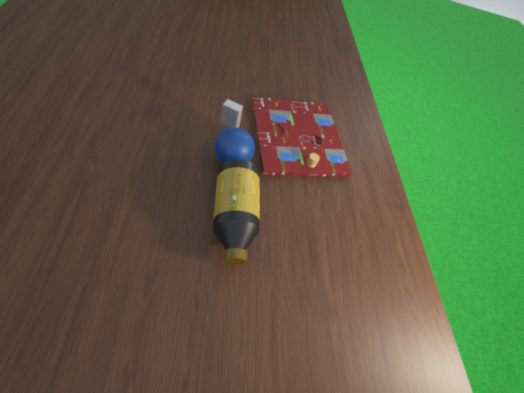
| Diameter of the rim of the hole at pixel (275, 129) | 36 millimeters |
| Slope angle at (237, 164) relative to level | 12 degrees |
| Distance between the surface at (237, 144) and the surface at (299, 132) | 173 millimeters |
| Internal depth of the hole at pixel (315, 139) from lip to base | 8 millimeters |
